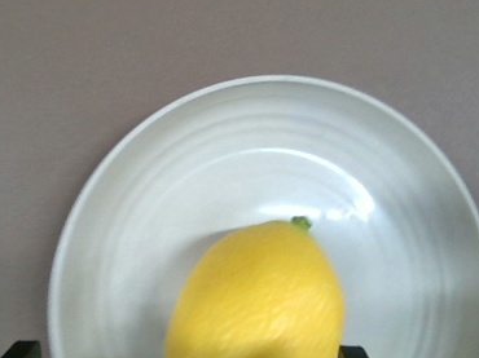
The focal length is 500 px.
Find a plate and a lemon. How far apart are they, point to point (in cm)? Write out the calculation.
Plate: pixel (247, 151), depth ≈ 23.5 cm
Lemon: pixel (253, 336), depth ≈ 17.0 cm
Difference in the image plane ≈ 6.6 cm
Depth difference = 23.5 - 17.0 = 6.5 cm
Distance = sqrt(difference in the image plane^2 + depth difference^2) = sqrt(6.6^2 + 6.5^2) = 9.3 cm
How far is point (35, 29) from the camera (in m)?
0.233
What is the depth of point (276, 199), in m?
0.237
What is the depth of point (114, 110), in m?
0.235
